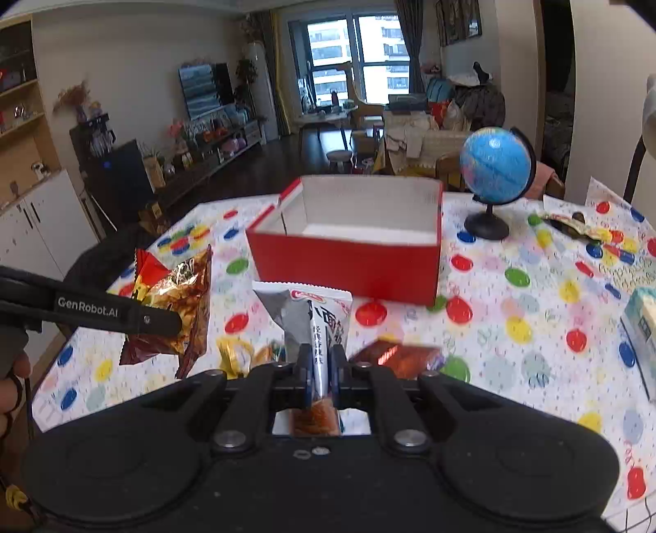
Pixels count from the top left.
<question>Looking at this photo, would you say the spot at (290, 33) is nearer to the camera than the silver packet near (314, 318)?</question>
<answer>no</answer>
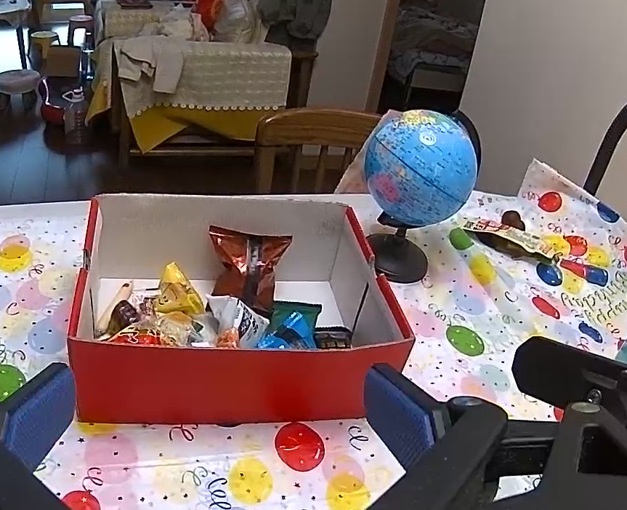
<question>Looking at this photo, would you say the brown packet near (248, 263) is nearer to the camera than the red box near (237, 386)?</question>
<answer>no</answer>
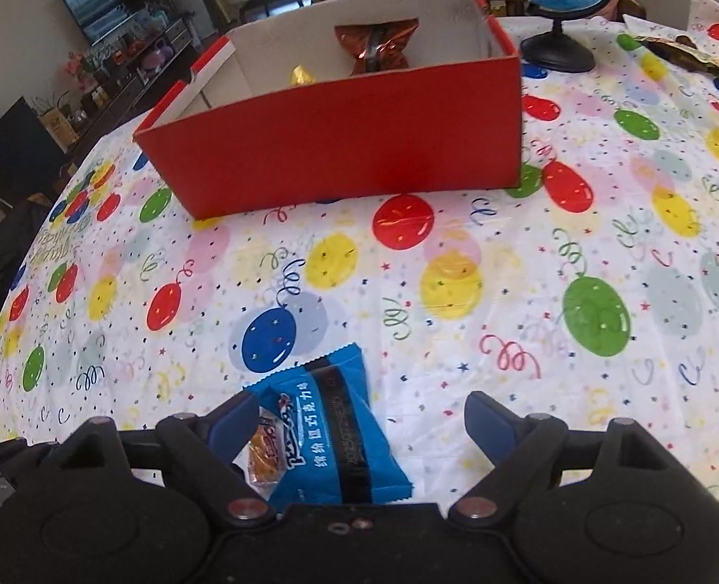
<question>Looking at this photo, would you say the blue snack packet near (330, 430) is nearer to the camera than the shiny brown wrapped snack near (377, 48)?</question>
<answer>yes</answer>
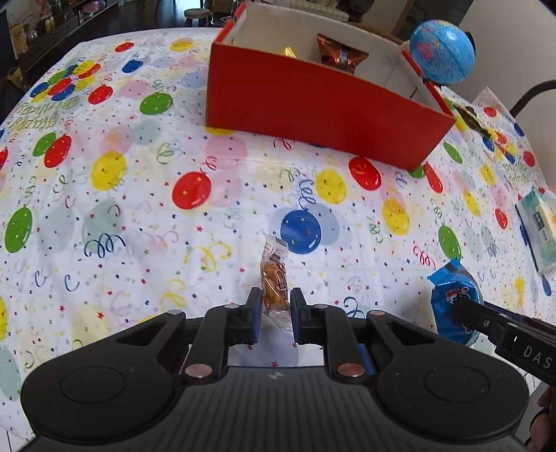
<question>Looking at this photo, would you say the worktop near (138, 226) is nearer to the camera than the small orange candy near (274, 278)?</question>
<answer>no</answer>
